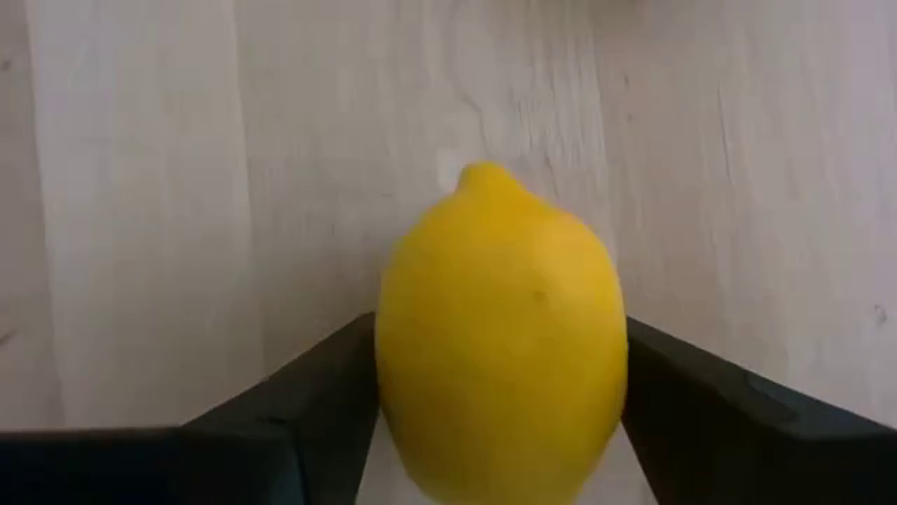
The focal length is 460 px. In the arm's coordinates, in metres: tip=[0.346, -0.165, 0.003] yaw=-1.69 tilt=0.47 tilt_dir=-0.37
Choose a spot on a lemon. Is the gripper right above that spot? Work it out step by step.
Lemon: pixel (501, 337)
Going straight down, the gripper lands at: (497, 331)
Offset right in the picture ~ -0.007 m
Offset up in the picture ~ 0.002 m
Picture right, in the arm's axes = (cos(yaw), sin(yaw)) = (cos(-1.69), sin(-1.69)) = (-0.119, -0.993)
Picture up, in the arm's axes = (-sin(yaw), cos(yaw)) = (0.993, -0.119)
Move = offset right * picture right + offset up * picture up = -0.007 * (-0.119, -0.993) + 0.002 * (0.993, -0.119) = (0.003, 0.007) m
Target = tip + move = (0.346, -0.165) + (0.003, 0.007) = (0.349, -0.158) m
Distance to move = sqrt(0.003**2 + 0.007**2) = 0.008 m
Lined up (within 0.02 m)? 0.008 < 0.02, so yes
